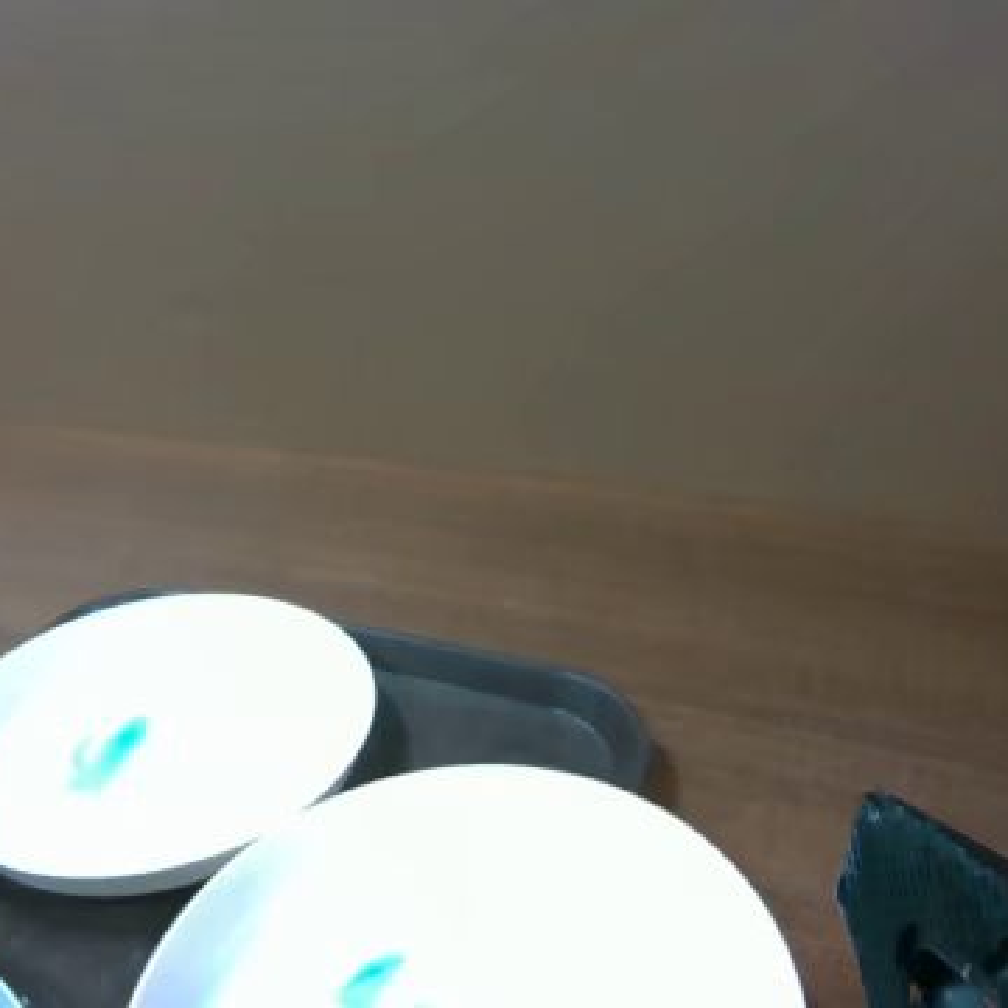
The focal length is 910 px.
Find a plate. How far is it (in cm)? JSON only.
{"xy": [474, 886], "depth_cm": 30.4}
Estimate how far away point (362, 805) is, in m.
0.32
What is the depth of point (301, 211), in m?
0.62
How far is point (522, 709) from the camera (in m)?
0.41
